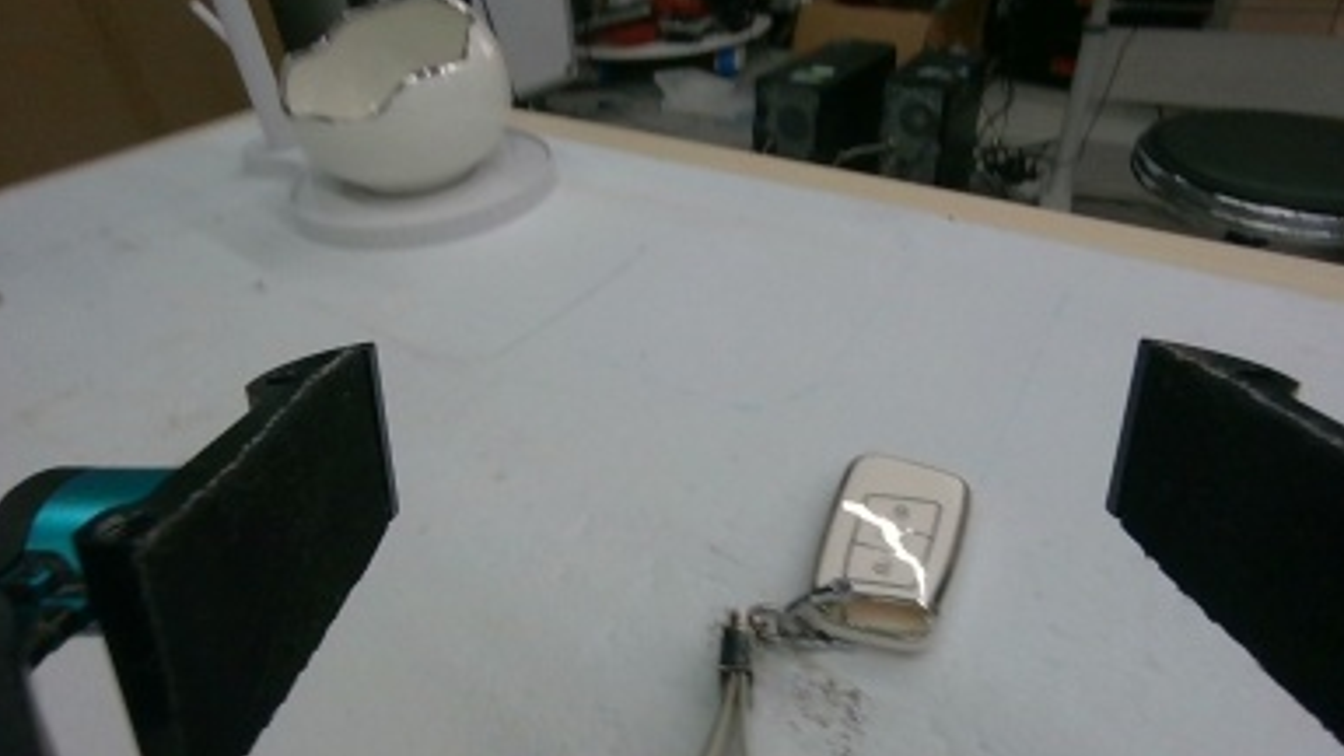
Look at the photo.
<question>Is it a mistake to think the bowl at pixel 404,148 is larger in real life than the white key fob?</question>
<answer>no</answer>
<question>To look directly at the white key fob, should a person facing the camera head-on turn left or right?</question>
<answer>left</answer>
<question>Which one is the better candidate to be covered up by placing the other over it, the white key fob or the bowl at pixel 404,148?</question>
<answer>the white key fob</answer>
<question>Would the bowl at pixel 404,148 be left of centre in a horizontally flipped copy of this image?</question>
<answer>no</answer>
